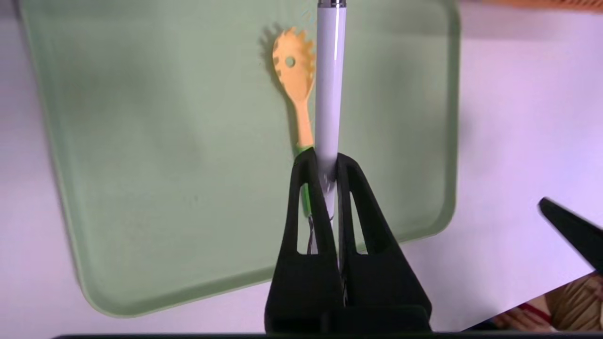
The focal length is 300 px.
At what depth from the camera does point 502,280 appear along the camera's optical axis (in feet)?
1.460

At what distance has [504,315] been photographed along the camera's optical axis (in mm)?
466

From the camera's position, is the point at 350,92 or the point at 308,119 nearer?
the point at 308,119

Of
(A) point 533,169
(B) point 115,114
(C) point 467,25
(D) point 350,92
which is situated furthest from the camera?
(A) point 533,169

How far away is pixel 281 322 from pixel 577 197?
62.7 centimetres

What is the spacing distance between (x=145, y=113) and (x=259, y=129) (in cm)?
9.2

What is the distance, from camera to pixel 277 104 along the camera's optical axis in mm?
275

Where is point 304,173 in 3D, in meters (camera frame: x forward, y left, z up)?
(0.115, -0.001, -0.001)

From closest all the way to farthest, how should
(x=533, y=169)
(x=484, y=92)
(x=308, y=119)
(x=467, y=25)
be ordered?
(x=308, y=119), (x=467, y=25), (x=484, y=92), (x=533, y=169)

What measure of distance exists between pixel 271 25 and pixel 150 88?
0.115 meters

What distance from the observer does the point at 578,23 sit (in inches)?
17.22

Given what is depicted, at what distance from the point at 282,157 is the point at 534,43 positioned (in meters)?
0.390

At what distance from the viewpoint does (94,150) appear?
22.3cm

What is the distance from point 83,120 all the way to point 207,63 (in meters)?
0.101

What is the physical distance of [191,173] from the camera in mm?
253

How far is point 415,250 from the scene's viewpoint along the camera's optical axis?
36.8 centimetres

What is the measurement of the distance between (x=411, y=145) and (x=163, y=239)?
10.65 inches

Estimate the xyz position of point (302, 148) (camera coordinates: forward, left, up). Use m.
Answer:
(0.278, -0.002, 0.021)

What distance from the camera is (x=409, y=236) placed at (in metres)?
0.360

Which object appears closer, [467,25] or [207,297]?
[207,297]

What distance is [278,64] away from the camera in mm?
259

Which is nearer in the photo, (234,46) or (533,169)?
(234,46)

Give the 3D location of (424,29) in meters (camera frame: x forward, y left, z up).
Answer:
(0.328, -0.134, 0.154)
